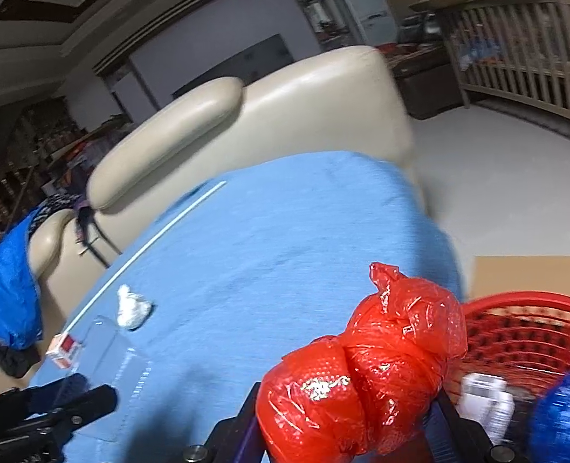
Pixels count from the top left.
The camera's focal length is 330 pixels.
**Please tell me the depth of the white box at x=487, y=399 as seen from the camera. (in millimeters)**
212 millimeters

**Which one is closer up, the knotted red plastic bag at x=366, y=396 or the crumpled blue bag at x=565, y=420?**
the knotted red plastic bag

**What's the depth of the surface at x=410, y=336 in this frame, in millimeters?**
93 millimeters

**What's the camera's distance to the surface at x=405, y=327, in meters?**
0.096 meters

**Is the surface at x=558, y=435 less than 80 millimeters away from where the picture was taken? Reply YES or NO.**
NO

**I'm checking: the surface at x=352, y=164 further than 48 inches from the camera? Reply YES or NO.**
NO

